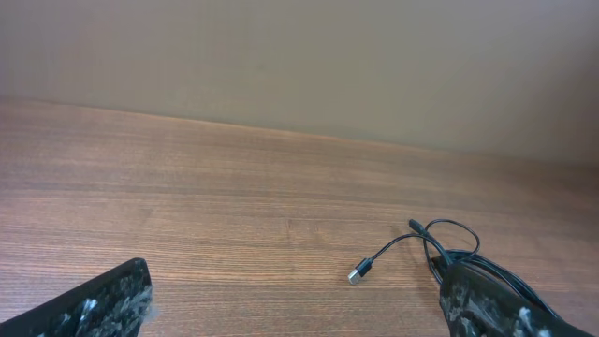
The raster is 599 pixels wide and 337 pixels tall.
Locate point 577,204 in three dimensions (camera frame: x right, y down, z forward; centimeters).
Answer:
(54.2, 6.9, 58.5)

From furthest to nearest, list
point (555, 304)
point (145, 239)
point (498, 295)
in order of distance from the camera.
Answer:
point (555, 304), point (145, 239), point (498, 295)

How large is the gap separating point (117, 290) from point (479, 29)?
713mm

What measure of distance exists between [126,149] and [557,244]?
66.9 cm

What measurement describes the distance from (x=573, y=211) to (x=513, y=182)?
0.105m

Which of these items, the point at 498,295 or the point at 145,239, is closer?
the point at 498,295

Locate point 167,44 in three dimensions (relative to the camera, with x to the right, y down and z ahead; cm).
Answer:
(-23.5, -22.1, 53.3)

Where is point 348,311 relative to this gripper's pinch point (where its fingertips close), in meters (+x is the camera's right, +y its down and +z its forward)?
(0.047, 0.102, 0.194)

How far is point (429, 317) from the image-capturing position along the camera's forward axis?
29.9 cm

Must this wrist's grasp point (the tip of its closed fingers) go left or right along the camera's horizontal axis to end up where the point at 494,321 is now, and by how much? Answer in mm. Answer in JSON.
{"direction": "right", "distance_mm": 47}

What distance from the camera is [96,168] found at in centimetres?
40.6

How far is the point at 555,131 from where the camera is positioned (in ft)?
2.403

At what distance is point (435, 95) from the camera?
2.124 ft

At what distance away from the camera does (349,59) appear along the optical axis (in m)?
0.586

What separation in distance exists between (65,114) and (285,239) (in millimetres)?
455

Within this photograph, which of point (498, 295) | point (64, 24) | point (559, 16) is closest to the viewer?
point (498, 295)

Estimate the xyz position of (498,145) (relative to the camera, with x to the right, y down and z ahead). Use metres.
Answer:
(0.484, -0.058, 0.735)

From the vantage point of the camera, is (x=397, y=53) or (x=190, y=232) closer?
(x=190, y=232)

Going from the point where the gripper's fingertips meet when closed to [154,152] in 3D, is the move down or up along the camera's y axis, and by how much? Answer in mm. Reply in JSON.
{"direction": "up", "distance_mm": 60}

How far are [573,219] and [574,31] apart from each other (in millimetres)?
384

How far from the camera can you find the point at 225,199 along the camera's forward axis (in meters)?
0.400

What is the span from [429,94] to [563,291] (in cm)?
41.7

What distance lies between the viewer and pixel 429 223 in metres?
0.436

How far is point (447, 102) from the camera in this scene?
0.659m

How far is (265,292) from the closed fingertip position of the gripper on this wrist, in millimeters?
215

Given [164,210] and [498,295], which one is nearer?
[498,295]

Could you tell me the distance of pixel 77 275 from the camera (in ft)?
0.880
